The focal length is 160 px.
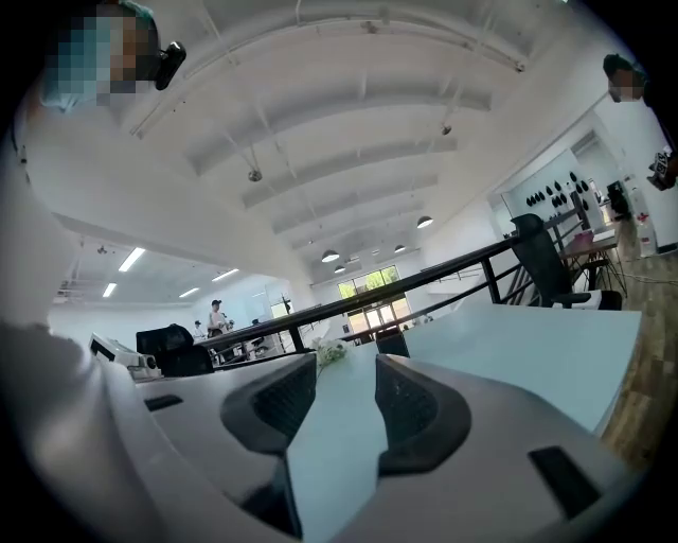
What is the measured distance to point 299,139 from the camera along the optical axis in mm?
2404

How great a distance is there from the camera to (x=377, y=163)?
11.497ft

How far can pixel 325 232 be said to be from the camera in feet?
19.11

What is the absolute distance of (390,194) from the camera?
4.70 metres

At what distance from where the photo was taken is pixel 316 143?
8.607 ft

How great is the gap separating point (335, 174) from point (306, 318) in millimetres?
3720

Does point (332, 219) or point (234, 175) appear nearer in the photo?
point (234, 175)

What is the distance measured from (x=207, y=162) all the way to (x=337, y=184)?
2.96 metres

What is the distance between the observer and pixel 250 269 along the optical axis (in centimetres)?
340.2

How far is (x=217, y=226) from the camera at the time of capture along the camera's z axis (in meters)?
2.50

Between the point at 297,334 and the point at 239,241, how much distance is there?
3.13 m

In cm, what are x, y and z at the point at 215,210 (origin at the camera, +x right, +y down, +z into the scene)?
(-238.2, -119.7, 246.5)

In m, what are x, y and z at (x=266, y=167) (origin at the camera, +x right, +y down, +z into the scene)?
(-1.493, -2.128, 2.683)

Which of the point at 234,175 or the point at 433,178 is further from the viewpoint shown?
the point at 433,178

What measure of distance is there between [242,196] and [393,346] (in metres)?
4.15

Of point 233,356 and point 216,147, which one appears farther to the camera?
point 233,356

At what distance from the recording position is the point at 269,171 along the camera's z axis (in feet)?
9.24

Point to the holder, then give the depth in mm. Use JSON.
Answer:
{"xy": [393, 342], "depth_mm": 463}
